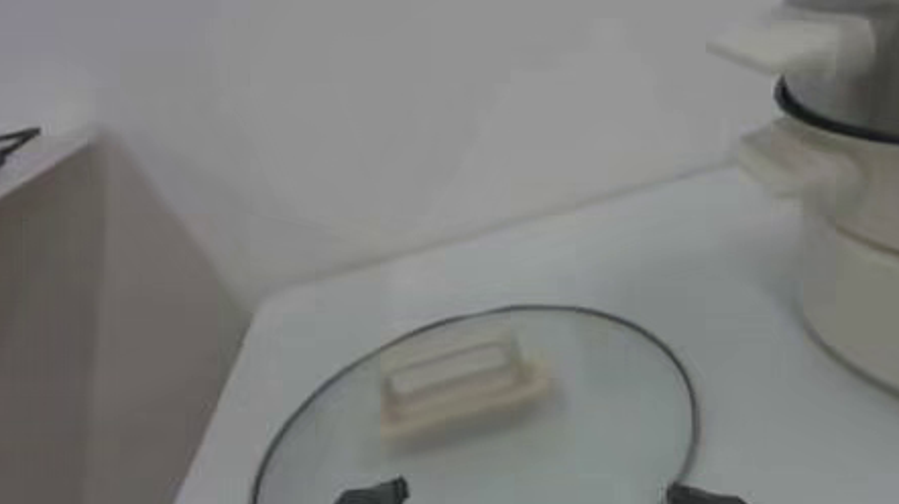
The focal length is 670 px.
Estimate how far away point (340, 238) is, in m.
0.685
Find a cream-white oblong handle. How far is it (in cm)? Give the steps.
Position in the image: (798, 39)
Edge pixels: (712, 41), (875, 41)
Size in the image = 875 - 712 = 163 px
True size: about 7.7 cm
Depth = focal length * true size / size in the image = 670 * 7.7 / 163 = 31.7 cm
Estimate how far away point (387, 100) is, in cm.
62.3
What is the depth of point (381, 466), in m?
0.423
